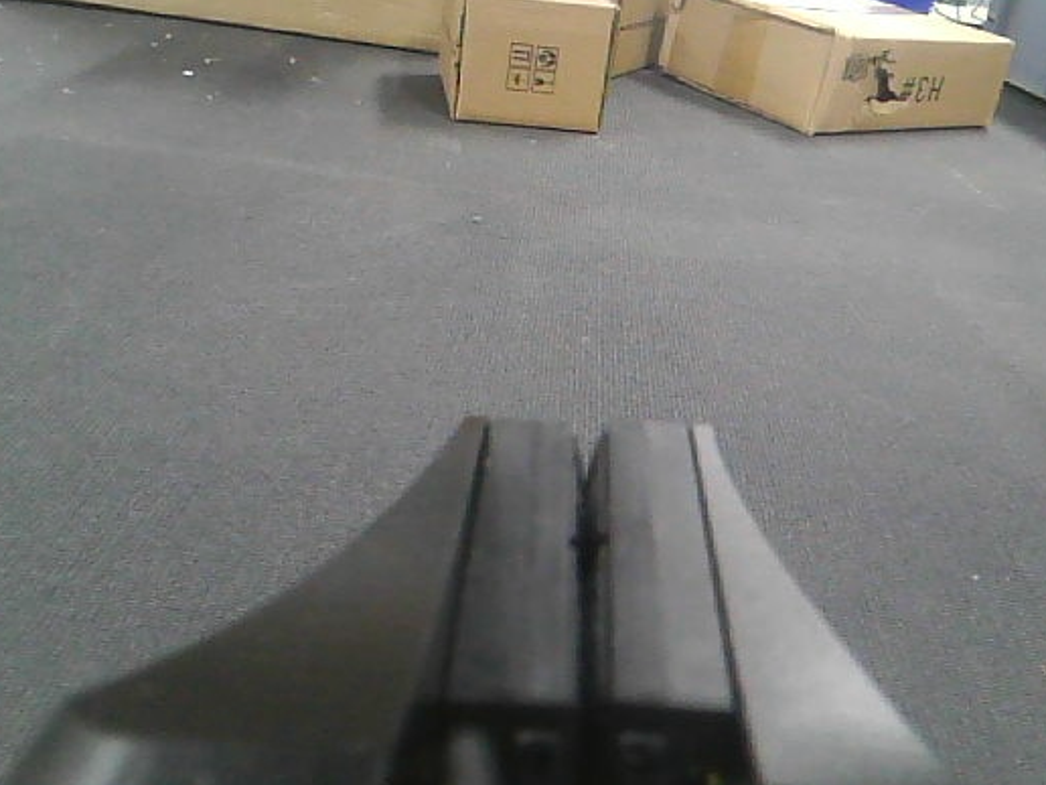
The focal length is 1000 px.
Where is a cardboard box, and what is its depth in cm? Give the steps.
Location: (868, 65)
Edges: (661, 52), (1003, 77)
Apparent size = sqrt((1003 - 661)^2 + (77 - 52)^2) = 343 px
Physical size: about 32.7 cm
Distance from the camera = focal length * physical size / apparent size = 1000 * 32.7 / 343 = 95.3 cm
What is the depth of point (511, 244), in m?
0.55
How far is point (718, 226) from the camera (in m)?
0.62
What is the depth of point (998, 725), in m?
0.28
